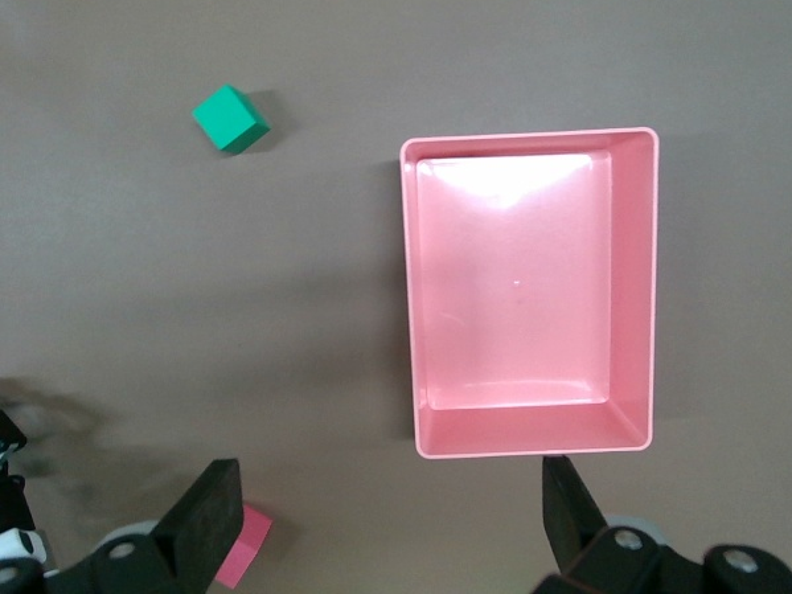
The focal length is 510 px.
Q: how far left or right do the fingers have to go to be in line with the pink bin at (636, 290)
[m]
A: Right by 0.232 m
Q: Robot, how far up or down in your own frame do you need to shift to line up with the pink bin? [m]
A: Up by 0.005 m
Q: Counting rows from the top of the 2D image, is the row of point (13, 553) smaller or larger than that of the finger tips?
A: Larger
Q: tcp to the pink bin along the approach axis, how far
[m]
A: 0.365 m
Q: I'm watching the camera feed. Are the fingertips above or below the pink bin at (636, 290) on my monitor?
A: Below
